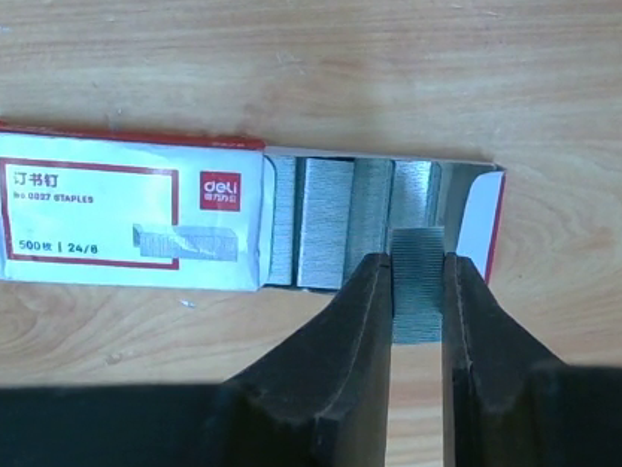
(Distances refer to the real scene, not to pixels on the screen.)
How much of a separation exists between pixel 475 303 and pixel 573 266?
0.284ft

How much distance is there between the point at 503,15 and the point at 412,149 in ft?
0.139

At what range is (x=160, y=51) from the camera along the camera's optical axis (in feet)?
0.546

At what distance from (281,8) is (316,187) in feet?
0.150

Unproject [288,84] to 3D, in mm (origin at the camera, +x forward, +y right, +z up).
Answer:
(167, -5, 39)

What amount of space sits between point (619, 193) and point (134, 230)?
0.132 m

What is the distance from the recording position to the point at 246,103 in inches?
6.67

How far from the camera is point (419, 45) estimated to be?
6.37 inches

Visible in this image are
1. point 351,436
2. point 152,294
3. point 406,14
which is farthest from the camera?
point 152,294

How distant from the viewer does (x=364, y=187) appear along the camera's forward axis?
0.539 ft

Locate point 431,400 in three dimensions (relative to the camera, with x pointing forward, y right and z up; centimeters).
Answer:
(19.7, 3.8, -5.2)

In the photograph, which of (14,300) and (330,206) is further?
(14,300)

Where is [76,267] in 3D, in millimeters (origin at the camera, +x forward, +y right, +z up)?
(175, -58, -8)

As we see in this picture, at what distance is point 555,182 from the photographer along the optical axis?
0.564ft

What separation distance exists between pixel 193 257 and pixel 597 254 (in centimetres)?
11.4

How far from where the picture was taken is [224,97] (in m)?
0.169

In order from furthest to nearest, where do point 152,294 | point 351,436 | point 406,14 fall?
point 152,294, point 406,14, point 351,436

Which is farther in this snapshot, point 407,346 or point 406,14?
point 407,346

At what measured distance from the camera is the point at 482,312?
104mm

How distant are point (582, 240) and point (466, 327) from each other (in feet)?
0.320

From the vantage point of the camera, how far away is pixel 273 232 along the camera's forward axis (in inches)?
6.70

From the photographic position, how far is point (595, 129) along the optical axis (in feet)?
0.546
